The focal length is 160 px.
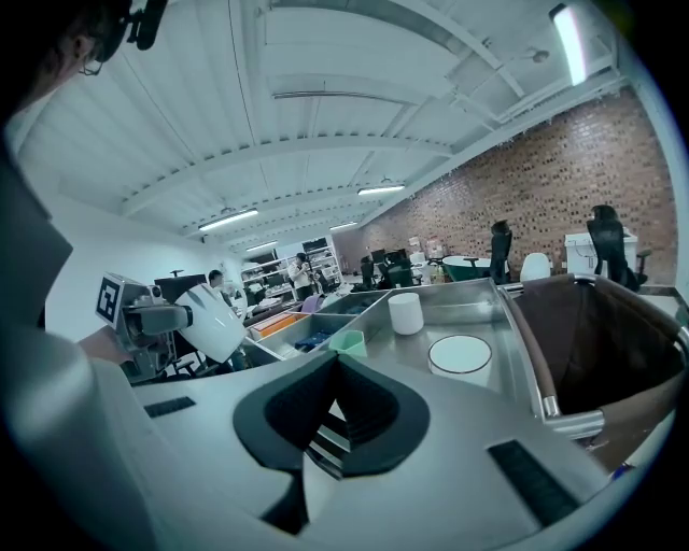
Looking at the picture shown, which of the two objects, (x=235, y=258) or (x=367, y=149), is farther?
(x=235, y=258)

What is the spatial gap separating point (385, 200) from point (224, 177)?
426.7 centimetres

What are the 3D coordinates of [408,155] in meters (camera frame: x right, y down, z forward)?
(1.360, -2.378, 2.657)

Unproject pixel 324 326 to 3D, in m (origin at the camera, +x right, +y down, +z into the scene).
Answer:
(-0.053, 0.175, 0.536)

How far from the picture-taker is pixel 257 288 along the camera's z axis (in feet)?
14.181

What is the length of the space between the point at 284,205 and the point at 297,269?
1.542 m

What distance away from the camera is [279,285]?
513.7cm

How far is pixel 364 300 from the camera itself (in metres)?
0.685

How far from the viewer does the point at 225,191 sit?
2.273m

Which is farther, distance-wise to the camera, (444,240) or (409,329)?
(444,240)

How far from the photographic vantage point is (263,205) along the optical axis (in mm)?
3216

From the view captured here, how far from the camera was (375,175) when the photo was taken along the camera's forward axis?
3374mm

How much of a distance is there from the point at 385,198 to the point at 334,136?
3.157 metres

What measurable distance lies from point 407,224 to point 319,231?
269.0cm

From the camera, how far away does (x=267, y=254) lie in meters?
4.840

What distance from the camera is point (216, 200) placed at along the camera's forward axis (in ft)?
7.949

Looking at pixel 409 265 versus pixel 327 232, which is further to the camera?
pixel 327 232

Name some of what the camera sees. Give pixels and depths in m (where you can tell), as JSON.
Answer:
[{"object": "white mug", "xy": [212, 320]}, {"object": "green cup", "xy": [348, 342], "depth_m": 0.308}, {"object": "white tumbler", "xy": [405, 313], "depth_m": 0.391}]
